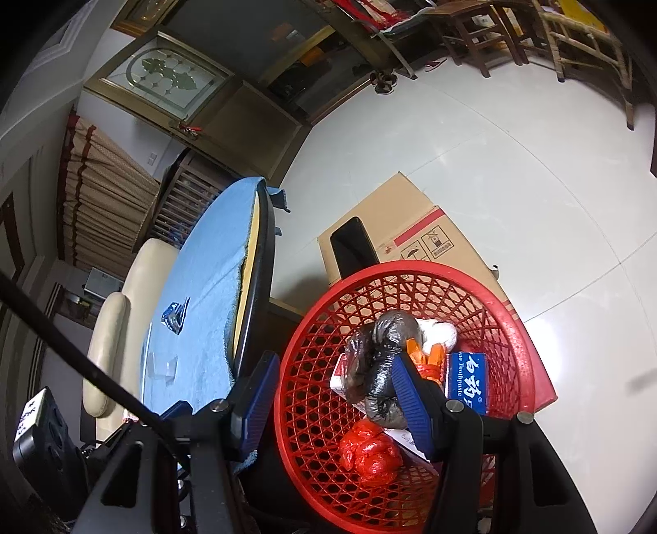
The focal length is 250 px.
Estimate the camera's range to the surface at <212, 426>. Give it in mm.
Around 65 mm.
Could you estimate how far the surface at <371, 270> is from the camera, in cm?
Around 24 cm.
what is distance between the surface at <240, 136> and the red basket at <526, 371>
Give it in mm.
Around 2260 mm.
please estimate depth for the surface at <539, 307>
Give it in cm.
Around 54 cm.
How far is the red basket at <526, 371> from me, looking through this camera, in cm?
Around 12 cm.
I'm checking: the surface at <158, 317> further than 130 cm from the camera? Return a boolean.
False
